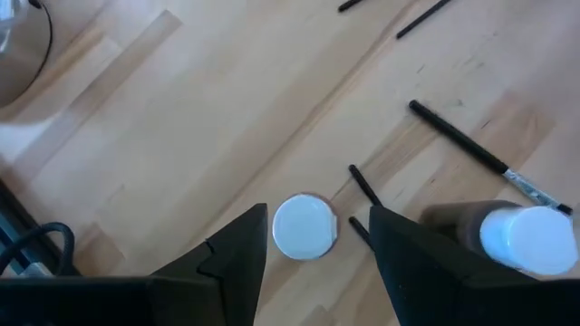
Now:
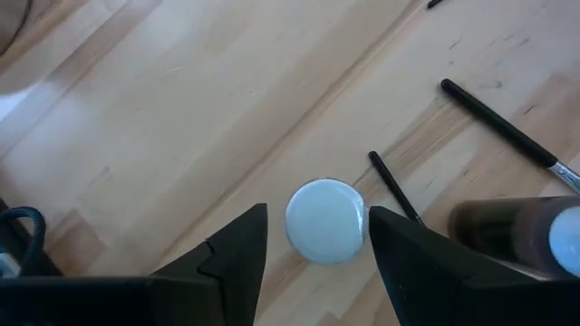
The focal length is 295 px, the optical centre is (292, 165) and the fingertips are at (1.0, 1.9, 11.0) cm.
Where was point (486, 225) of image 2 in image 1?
[445, 226]
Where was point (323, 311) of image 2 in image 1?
[314, 306]
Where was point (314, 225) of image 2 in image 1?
[295, 230]
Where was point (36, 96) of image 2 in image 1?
[59, 124]
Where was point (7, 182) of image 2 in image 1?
[35, 201]
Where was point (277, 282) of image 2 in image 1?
[273, 281]
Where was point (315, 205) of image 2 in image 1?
[295, 218]
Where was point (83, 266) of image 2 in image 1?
[104, 273]
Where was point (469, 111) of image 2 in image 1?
[434, 127]
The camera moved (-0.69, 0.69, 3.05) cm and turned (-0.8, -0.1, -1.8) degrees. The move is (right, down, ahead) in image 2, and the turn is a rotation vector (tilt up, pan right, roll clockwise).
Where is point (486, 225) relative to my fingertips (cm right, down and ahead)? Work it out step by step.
Match in image 1: (445, 226)
Lens distortion: small
With the camera's turn undone = (445, 226) rotated by (0.8, 0.1, 1.8) degrees = (443, 227)
Parallax in x = 443 - 486 = -43 px
Pixels from centre = 443 - 292 = 151 px
Depth = (focal length * move right - pixels from centre * move ahead) / parallax = (295 * (-0.69) - 151 * 3.05) / (-43) = (-203.55 - 460.55) / (-43) = -664.1 / (-43) = 15.4 cm
Right of the camera = (x - centre x) * depth / focal length = (486 - 292) * 15.4 / 295 = 10.1 cm
Down from the camera = (y - centre y) * depth / focal length = (225 - 165) * 15.4 / 295 = 3.1 cm
From the fingertips = (right, down, depth) - fingertips = (10.1, 3.1, 15.4) - (1.0, 1.9, 11.0) = (9.1, 1.2, 4.4) cm
Would the fingertips close on that exact spot? no
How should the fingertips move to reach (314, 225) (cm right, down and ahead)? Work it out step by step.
Match in image 1: (295, 230)
Lens distortion: small
With the camera's turn undone = (295, 230) rotated by (0.8, 0.1, 1.8) degrees = (294, 226)
Parallax in x = 294 - 314 = -20 px
Pixels from centre = 294 - 292 = 2 px
Depth = (focal length * move right - pixels from centre * move ahead) / parallax = (295 * (-0.69) - 2 * 3.05) / (-20) = (-203.55 - 6.1) / (-20) = -209.65 / (-20) = 10.5 cm
Right of the camera = (x - centre x) * depth / focal length = (314 - 292) * 10.5 / 295 = 0.8 cm
Down from the camera = (y - centre y) * depth / focal length = (225 - 165) * 10.5 / 295 = 2.1 cm
From the fingertips = (right, down, depth) - fingertips = (0.8, 2.1, 10.5) - (1.0, 1.9, 11.0) = (-0.2, 0.2, -0.5) cm
Would the fingertips close on that exact spot? yes
